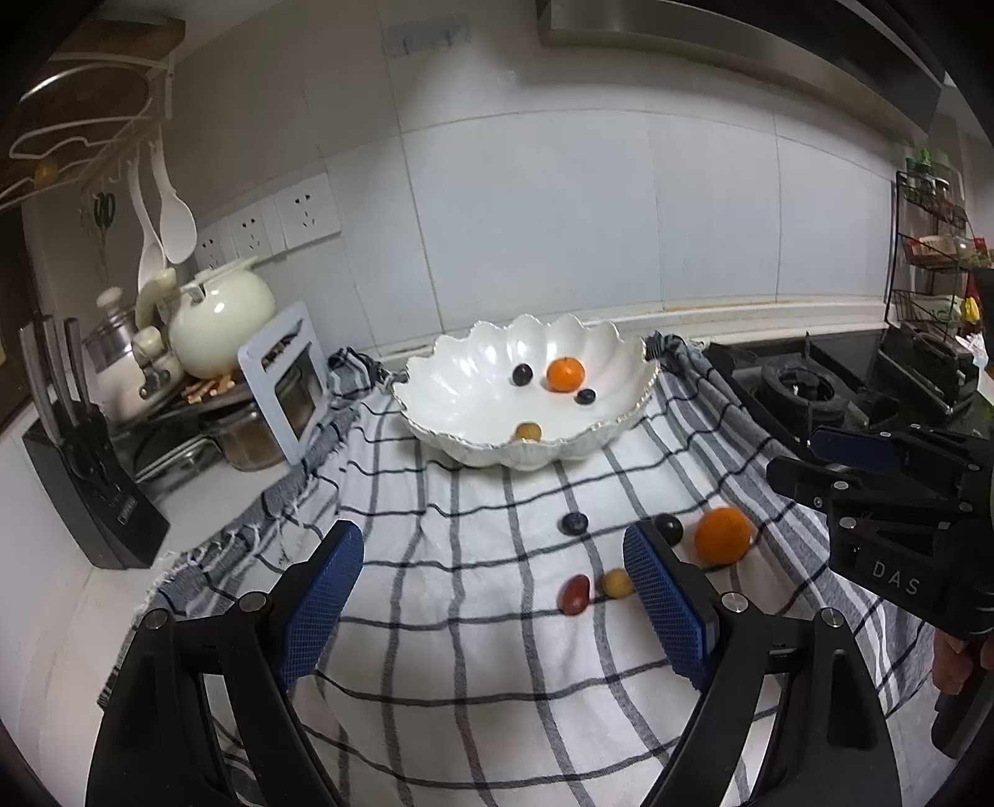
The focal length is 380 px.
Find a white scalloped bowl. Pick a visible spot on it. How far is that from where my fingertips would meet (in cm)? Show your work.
Where the fingertips would meet: at (491, 521), depth: about 13.1 cm
White scalloped bowl: at (460, 401), depth: about 46.4 cm
Ahead = object depth - fingertip depth = 46.4 - 13.1 = 33.3 cm
Right of the fingertips: about -3.8 cm
Down from the fingertips: about -5.9 cm
Distance = sqrt(ahead^2 + right^2 + down^2) = sqrt(33.3^2 + (-3.8)^2 + (-5.9)^2) = 34.0 cm
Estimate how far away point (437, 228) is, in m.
0.460
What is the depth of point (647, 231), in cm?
46.9
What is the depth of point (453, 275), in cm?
50.0
